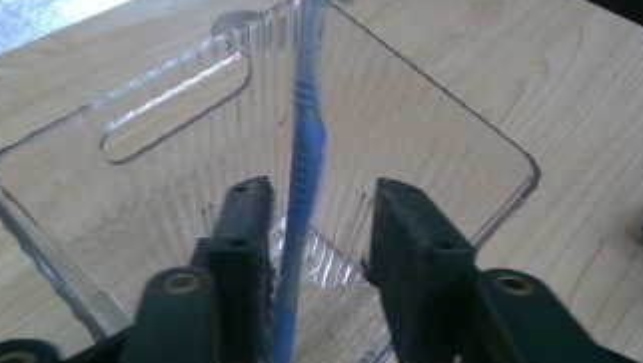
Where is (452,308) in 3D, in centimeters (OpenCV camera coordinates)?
(2.3, 2.3, 8.0)

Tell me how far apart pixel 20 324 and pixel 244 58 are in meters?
0.15

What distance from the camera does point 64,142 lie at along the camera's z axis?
9.8 centimetres

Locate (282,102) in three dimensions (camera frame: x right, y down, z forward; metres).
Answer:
(-0.015, -0.029, 0.161)

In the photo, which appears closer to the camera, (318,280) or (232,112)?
(232,112)

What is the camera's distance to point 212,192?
16.2cm

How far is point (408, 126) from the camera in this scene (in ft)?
0.47

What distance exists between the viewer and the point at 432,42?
32.9cm

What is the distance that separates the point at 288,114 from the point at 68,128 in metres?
0.09

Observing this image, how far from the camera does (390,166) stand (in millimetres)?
158

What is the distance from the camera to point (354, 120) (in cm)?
15.7

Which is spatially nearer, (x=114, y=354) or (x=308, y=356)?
(x=114, y=354)

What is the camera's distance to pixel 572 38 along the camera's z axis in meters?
0.35

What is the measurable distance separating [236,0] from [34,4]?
1191mm

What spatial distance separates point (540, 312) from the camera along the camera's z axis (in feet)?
0.22

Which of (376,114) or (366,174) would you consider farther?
(366,174)

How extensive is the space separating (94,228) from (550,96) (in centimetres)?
29.5
